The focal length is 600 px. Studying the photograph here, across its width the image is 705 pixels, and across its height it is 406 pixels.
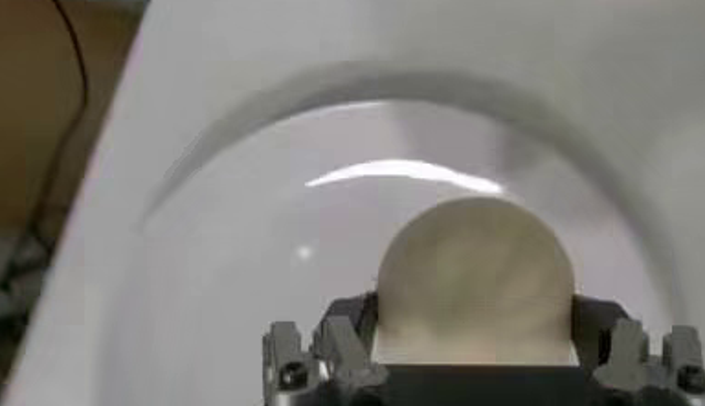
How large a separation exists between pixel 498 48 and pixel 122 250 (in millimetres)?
247

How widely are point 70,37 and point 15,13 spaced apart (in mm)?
116

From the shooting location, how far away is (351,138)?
12.94 inches

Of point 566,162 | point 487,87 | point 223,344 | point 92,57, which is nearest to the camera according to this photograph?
point 566,162

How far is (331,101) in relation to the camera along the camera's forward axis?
34.8cm

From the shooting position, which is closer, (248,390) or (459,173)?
(459,173)

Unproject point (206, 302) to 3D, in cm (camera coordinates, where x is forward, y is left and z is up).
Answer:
(36.0, 8.0, -5.5)

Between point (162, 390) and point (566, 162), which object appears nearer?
point (566, 162)

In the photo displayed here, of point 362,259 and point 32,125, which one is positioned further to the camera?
point 32,125

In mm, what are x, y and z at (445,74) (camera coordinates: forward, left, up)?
(339, -54, 74)

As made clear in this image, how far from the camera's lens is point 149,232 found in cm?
34.2

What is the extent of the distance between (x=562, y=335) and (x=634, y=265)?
12.4 cm

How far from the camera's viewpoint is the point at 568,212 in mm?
319

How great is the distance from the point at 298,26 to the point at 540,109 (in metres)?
0.147

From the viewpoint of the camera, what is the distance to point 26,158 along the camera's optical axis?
115.0 cm

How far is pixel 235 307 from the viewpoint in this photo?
1.186 feet

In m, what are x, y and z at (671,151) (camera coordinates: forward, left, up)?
(0.329, -0.187, 0.030)

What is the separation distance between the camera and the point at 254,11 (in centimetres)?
34.8

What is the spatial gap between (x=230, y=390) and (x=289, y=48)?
0.657ft

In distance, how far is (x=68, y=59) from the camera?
1.119 m

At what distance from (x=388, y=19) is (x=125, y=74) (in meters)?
0.154

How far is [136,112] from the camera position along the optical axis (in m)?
0.363

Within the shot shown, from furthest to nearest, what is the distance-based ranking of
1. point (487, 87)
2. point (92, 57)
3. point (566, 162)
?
1. point (92, 57)
2. point (487, 87)
3. point (566, 162)
